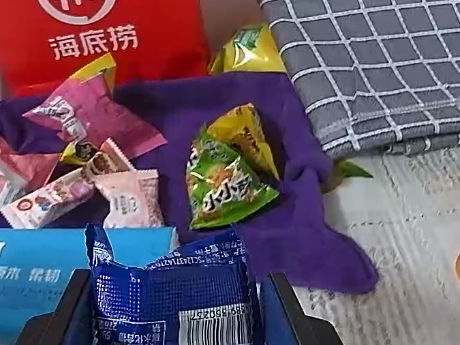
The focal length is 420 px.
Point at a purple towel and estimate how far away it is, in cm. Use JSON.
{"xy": [291, 238], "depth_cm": 26.8}
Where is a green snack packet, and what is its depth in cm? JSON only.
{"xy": [226, 191], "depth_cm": 31.2}
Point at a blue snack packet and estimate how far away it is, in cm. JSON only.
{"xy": [177, 324], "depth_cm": 10.2}
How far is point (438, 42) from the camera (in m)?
0.396
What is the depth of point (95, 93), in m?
0.372
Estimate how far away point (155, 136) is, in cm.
41.6
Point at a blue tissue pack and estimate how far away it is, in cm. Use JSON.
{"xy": [10, 277], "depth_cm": 24.6}
